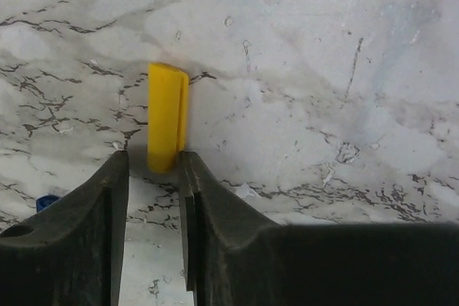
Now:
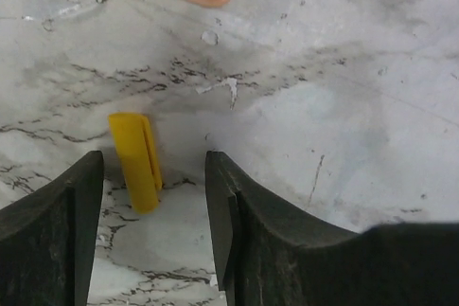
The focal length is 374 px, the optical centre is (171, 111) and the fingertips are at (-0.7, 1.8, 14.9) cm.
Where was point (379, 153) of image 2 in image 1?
[429, 32]
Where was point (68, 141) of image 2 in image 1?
[76, 32]
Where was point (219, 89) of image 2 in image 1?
out of view
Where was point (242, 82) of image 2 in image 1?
out of view
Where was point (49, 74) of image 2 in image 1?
out of view
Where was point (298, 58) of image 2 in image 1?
out of view
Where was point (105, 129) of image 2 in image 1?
[115, 18]
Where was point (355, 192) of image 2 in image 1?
[400, 83]
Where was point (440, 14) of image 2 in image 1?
out of view
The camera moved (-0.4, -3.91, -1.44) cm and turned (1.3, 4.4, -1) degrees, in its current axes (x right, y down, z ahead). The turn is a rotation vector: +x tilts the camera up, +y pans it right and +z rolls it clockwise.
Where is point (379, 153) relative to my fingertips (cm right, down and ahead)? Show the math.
Match in image 1: (429, 32)
Lens distortion: small
Corrected for the turn = (429, 32) rotated by (-1.3, -4.4, 1) degrees = (389, 48)
Parallax in y = 48 − 153 = -105 px
Pixels from centre = 48 − 111 = -63 px
Depth = (focal length × move down − pixels from centre × move ahead) / parallax = (374 × (-3.91) − (-63) × (-1.44)) / (-105) = (-1462.34 − 90.72) / (-105) = -1553.06 / (-105) = 14.8 cm
Right of the camera = (x − centre x) × depth / focal length = (379 − 171) × 14.8 / 374 = 8.2 cm
Down from the camera = (y − centre y) × depth / focal length = (153 − 111) × 14.8 / 374 = 1.7 cm
Offset = (right, down, depth) − fingertips = (8.2, 1.7, 14.8) − (-0.7, 1.8, 14.9) = (8.9, -0.1, -0.1) cm
Would closing now pinch that exact spot? no
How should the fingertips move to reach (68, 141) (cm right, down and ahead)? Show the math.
Match in image 1: (76, 32)
Lens distortion: small
Corrected for the turn = (76, 32) rotated by (-1.3, -4.4, 1) degrees = (47, 37)
Parallax in y = 37 − 141 = -104 px
Pixels from centre = 37 − 111 = -74 px
Depth = (focal length × move down − pixels from centre × move ahead) / parallax = (374 × (-3.91) − (-74) × (-1.44)) / (-104) = (-1462.34 − 106.56) / (-104) = -1568.9 / (-104) = 15.1 cm
Right of the camera = (x − centre x) × depth / focal length = (68 − 171) × 15.1 / 374 = -4.2 cm
Down from the camera = (y − centre y) × depth / focal length = (141 − 111) × 15.1 / 374 = 1.2 cm
Offset = (right, down, depth) − fingertips = (-4.2, 1.2, 15.1) − (-0.7, 1.8, 14.9) = (-3.5, -0.6, 0.2) cm
Would closing now pinch that exact spot? maybe
